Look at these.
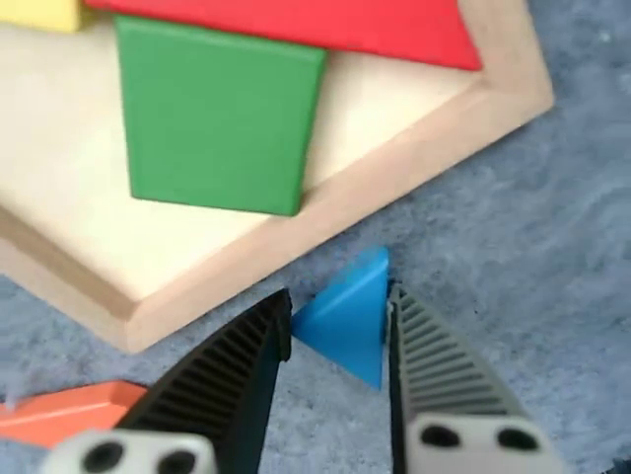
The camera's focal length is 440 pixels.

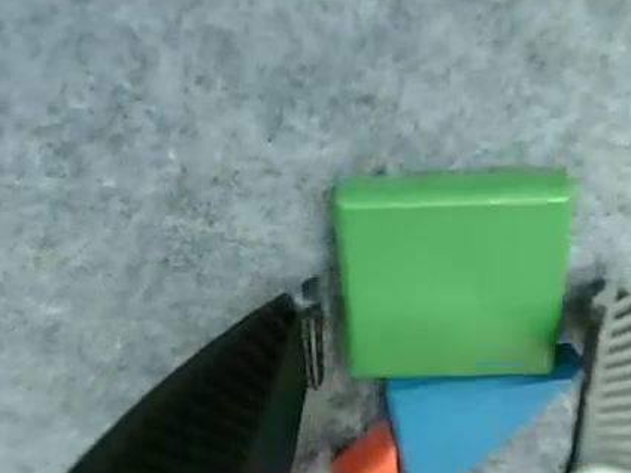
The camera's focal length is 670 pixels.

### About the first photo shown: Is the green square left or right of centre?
left

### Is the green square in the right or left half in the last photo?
right

